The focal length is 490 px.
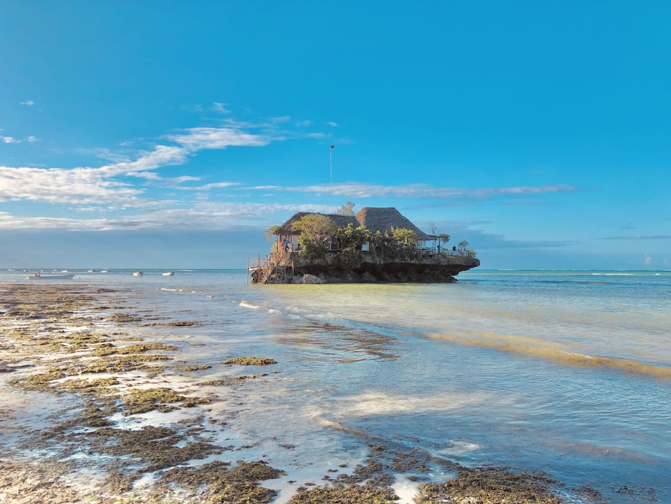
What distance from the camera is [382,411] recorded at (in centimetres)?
560

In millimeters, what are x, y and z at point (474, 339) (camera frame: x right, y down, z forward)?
(3397, 2131, 11930)

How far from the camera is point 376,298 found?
89.7 ft

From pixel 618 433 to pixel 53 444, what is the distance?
540cm

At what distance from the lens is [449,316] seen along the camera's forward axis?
17594mm

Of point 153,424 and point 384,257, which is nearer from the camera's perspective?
point 153,424

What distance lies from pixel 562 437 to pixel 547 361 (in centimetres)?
488

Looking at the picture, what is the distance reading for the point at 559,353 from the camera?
9898 mm

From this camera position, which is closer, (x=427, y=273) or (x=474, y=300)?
(x=474, y=300)

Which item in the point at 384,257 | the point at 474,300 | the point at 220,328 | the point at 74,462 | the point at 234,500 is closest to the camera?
the point at 234,500

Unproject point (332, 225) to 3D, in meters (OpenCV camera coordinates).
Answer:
(-0.34, -3.00, 55.16)

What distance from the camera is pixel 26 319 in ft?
50.2

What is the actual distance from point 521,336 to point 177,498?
11.0 meters

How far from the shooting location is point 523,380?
747cm

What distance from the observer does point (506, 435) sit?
4773mm

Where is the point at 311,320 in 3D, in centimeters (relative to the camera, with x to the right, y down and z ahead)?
(-82, 229, 1620)

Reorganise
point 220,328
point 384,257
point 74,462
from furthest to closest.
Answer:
point 384,257, point 220,328, point 74,462

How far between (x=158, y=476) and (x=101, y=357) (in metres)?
5.82

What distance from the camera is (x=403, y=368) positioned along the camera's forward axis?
8.21 meters

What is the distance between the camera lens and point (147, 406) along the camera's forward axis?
5602mm

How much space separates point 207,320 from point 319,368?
8.46m

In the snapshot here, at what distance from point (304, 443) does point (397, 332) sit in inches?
358

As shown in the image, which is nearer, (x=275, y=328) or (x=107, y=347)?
(x=107, y=347)
